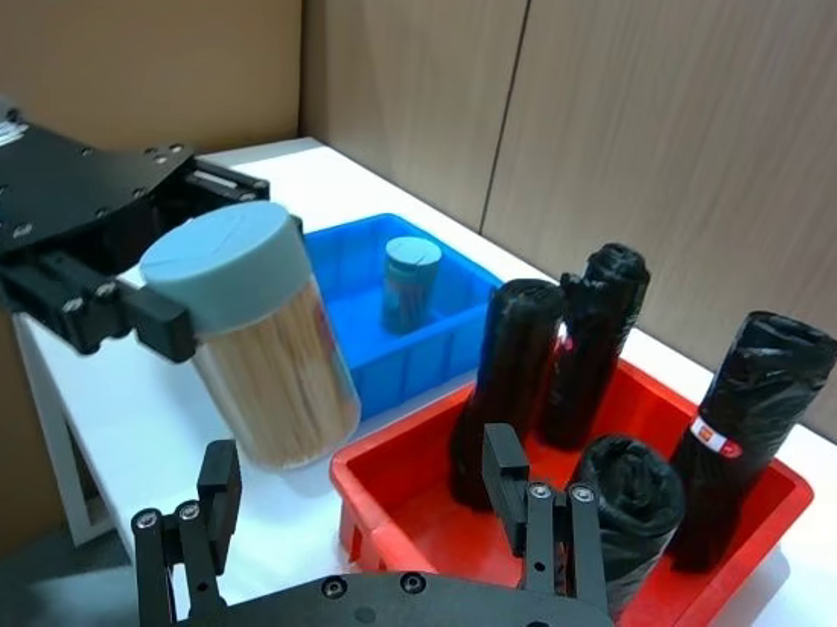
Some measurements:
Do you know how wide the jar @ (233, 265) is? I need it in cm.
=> 4.3 centimetres.
